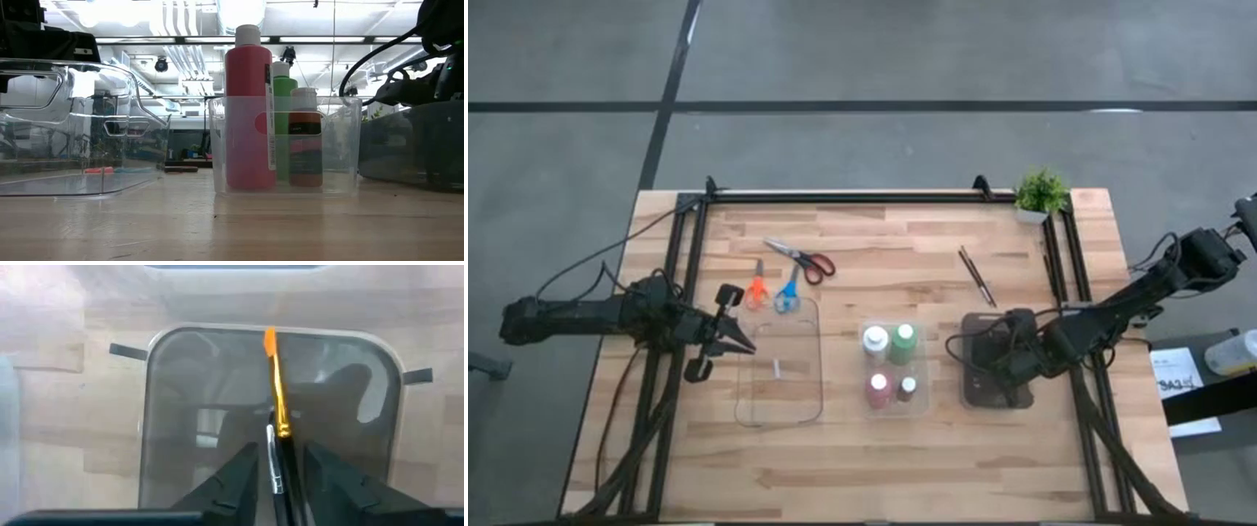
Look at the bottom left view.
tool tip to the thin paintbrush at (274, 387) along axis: 23mm.
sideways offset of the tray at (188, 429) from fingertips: Left by 48mm.
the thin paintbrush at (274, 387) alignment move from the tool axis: Left by 4mm; up by 23mm.
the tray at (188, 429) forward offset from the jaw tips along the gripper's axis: 30mm.
